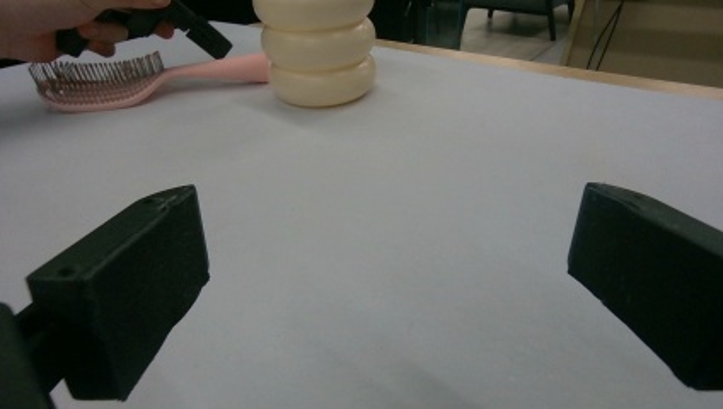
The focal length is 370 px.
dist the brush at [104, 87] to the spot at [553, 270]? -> Estimated: 42.4 cm.
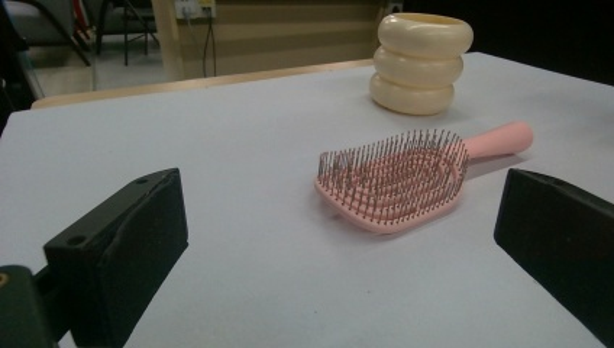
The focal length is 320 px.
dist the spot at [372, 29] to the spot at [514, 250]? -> Estimated: 202.0 cm.
